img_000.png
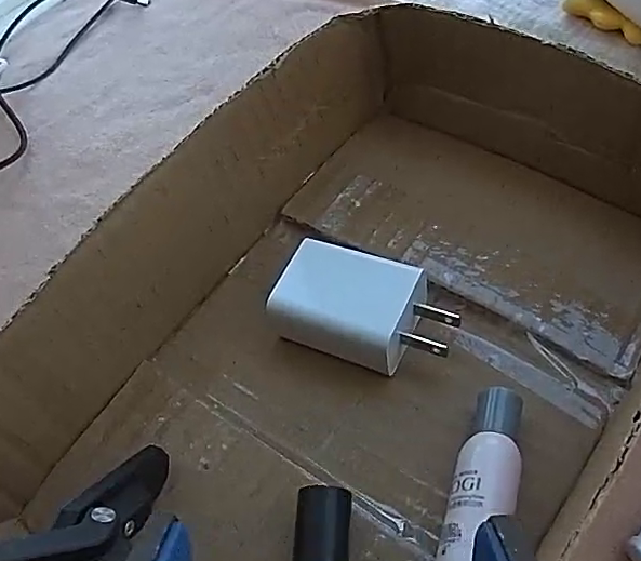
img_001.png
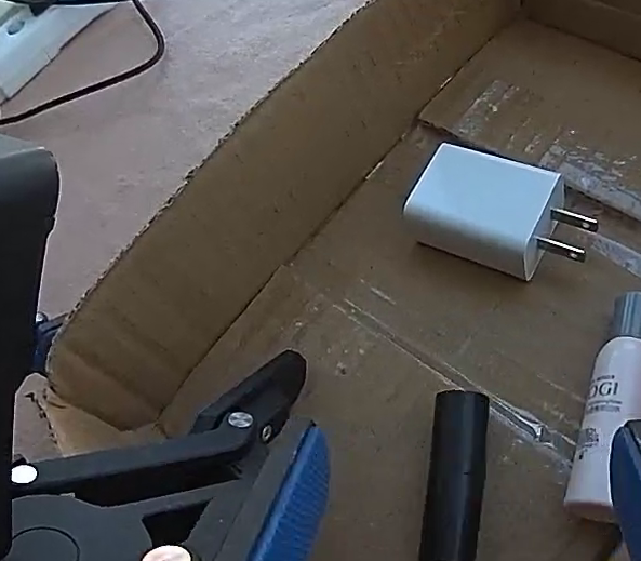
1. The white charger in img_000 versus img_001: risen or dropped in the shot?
dropped
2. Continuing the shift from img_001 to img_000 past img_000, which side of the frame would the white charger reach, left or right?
left
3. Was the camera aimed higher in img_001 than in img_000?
no
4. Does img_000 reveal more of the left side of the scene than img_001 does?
no
